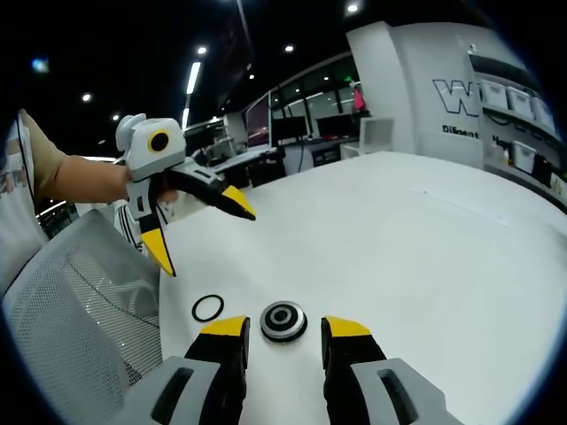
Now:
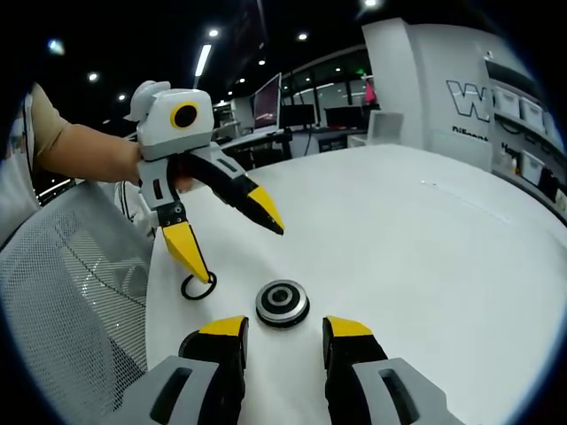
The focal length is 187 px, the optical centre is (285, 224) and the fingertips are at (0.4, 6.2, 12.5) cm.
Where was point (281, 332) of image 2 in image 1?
[282, 346]
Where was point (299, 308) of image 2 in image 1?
[298, 325]
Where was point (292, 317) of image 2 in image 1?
[292, 333]
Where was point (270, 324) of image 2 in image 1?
[273, 340]
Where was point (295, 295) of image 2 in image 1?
[294, 314]
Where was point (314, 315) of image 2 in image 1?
[311, 330]
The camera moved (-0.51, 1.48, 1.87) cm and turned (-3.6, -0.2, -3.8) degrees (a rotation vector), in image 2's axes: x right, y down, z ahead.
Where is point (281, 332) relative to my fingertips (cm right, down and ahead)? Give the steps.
Match in image 1: (282, 346)
Lens distortion: too large to triangulate
Depth ≈ 13.3 cm
Right of the camera ≈ -0.4 cm
Down from the camera ≈ 8.7 cm
From the fingertips = (right, down, depth) - fingertips = (-0.4, 8.7, 13.3) - (0.4, 6.2, 12.5) = (-0.8, 2.5, 0.8) cm
Between the fingers? no
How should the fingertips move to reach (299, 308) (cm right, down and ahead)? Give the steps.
Match in image 1: (298, 325)
Lens distortion: too large to triangulate
Depth ≈ 13.3 cm
Right of the camera ≈ 1.1 cm
Down from the camera ≈ 6.4 cm
From the fingertips = (right, down, depth) - fingertips = (1.1, 6.4, 13.3) - (0.4, 6.2, 12.5) = (0.7, 0.2, 0.8) cm
Between the fingers? maybe
